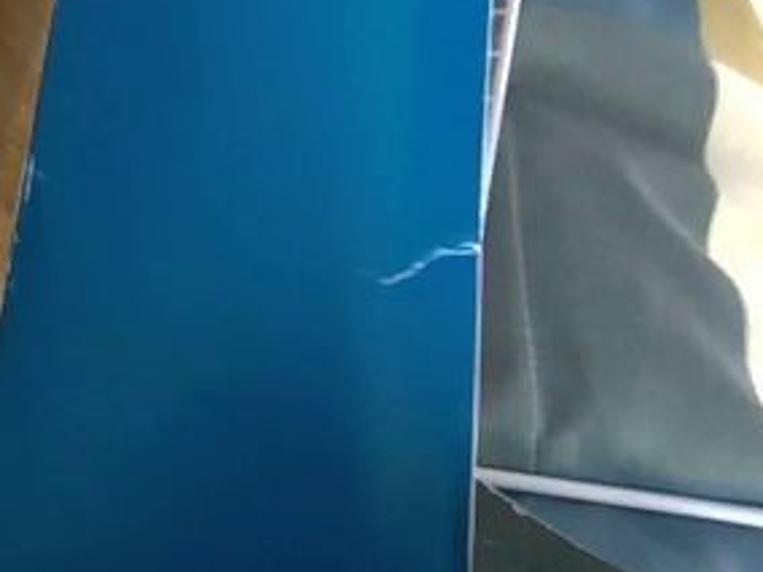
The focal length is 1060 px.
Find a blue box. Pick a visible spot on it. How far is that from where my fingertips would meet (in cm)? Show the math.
Where the fingertips would meet: pixel (218, 396), depth ~ 14.9 cm
Blue box: pixel (218, 557), depth ~ 6.9 cm
Forward = object depth - fingertip depth = 6.9 - 14.9 = -8.0 cm
Right of the fingertips ~ 0.1 cm
Down from the fingertips ~ 0.1 cm
Straight-line distance = sqrt(forward**2 + right**2 + down**2) = sqrt((-8.0)**2 + 0.1**2 + 0.1**2) = 8.0 cm
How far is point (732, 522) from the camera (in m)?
0.229
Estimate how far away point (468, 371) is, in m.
0.072
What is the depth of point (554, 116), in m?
0.281
